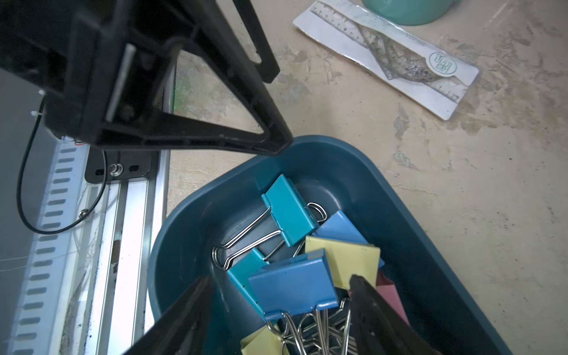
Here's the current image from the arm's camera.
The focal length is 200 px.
does the tool need to go right to center on the box at 338,160
True or false? -> True
Tell me the along-axis distance from the gripper's tips to the box at 338,160. Answer in cm. Round it. Don't use digits. -> Eight centimetres
In this wrist-cam shot, should you move up or down to point straight at the box at 338,160? -> Up
Is the blue clip at 292,288 less than 6 centimetres away from the gripper tips or not? True or false? -> True
